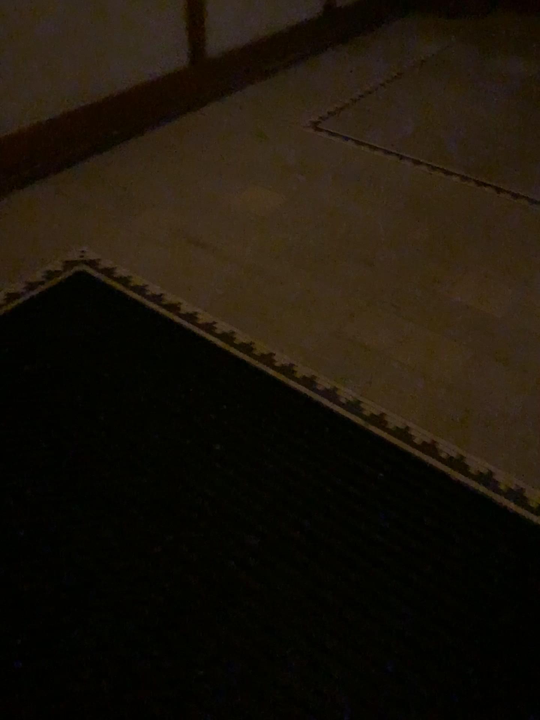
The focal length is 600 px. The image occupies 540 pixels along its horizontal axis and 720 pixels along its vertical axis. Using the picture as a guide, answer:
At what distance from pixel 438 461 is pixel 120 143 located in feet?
7.08

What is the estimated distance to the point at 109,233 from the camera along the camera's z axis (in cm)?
231

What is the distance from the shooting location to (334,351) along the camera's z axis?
1886mm

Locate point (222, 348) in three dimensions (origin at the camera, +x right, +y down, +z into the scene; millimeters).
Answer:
(-146, -11, 1873)

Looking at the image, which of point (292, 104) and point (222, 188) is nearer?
point (222, 188)

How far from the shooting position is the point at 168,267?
7.11 feet

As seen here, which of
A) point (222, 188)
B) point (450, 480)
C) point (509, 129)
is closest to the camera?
point (450, 480)

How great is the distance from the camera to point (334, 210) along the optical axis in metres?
2.51

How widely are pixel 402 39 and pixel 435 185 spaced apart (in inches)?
82.2

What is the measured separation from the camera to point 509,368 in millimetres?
1876

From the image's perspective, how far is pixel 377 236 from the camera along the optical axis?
2.39 m

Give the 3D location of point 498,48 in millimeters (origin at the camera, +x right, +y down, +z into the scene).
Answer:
(1601, -2130, 4184)

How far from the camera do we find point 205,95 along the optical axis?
3252 millimetres

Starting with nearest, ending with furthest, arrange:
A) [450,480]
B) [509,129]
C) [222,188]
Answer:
1. [450,480]
2. [222,188]
3. [509,129]

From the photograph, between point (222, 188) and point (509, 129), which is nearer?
point (222, 188)

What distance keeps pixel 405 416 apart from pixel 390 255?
82 centimetres

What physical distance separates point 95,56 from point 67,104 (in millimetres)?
250

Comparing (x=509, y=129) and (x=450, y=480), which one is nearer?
(x=450, y=480)

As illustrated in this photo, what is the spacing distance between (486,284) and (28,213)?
5.90 ft

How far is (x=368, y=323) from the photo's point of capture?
200 centimetres

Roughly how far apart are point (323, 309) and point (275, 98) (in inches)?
73.2

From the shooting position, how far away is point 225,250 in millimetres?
2262

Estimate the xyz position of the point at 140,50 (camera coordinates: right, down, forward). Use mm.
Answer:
(-600, -1412, 2799)
